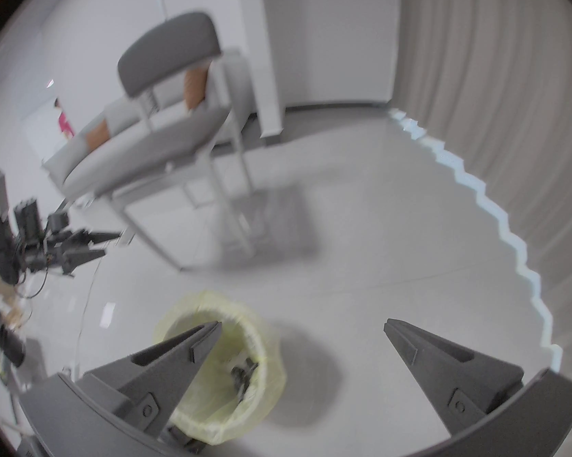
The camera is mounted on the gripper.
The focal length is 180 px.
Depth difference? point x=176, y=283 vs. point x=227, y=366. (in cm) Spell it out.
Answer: twenty-five centimetres
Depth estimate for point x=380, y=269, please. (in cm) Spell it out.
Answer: fifty-four centimetres
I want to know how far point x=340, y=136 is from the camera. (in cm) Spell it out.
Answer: one hundred sixteen centimetres
